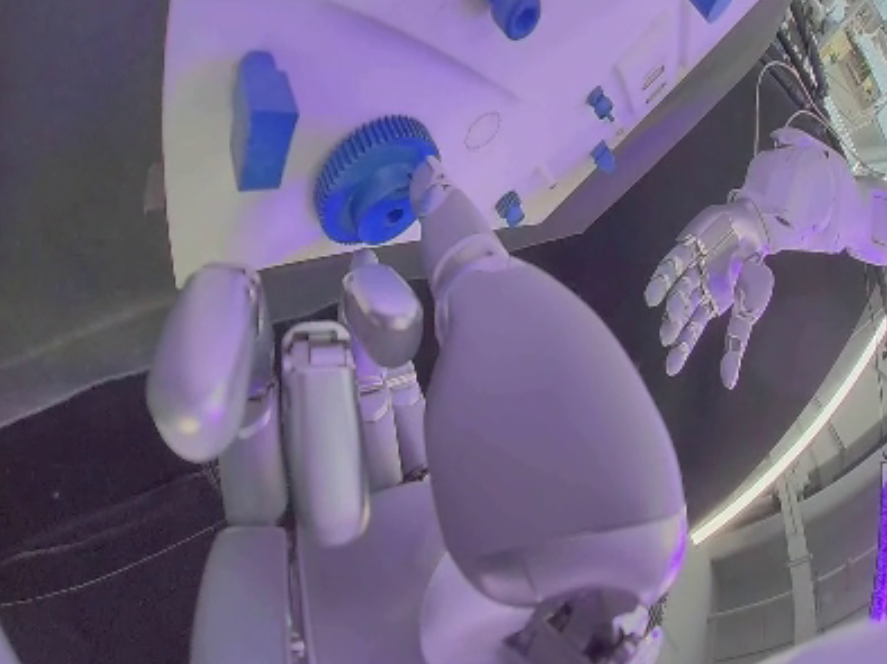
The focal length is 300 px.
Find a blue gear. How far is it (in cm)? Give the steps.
Pixel: (372, 178)
Edge pixels: (350, 244), (394, 116)
Size in the image = √((394 - 350)² + (244 - 116)²) = 135 px
True size ≈ 5.5 cm
Depth = focal length × true size / size in the image = 300 × 5.5 / 135 = 12.2 cm
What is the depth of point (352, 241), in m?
0.145
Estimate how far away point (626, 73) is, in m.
0.172
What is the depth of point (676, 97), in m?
0.299
